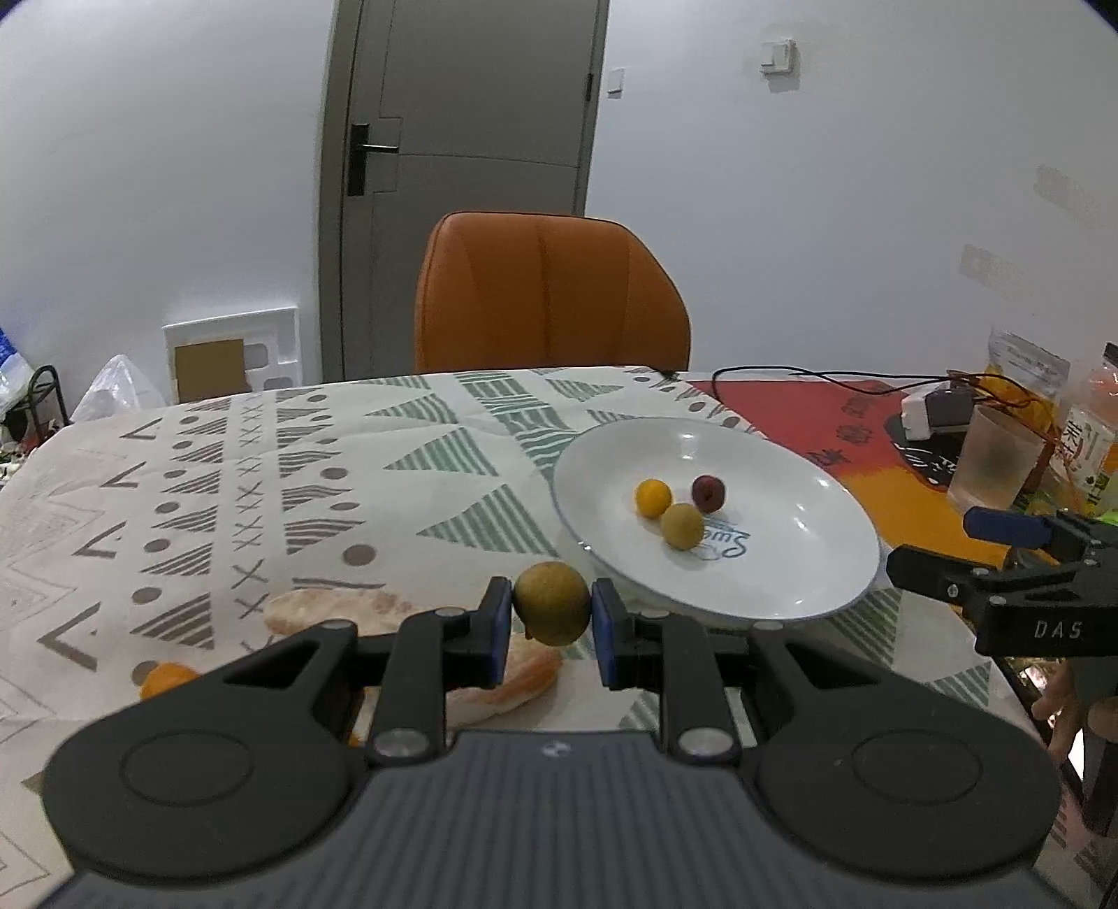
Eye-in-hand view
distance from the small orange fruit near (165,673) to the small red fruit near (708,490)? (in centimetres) 31.5
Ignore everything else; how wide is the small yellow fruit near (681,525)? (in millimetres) 25
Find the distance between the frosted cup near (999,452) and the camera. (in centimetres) 34.2
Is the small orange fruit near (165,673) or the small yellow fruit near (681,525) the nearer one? small orange fruit
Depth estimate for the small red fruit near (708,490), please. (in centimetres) 32.9
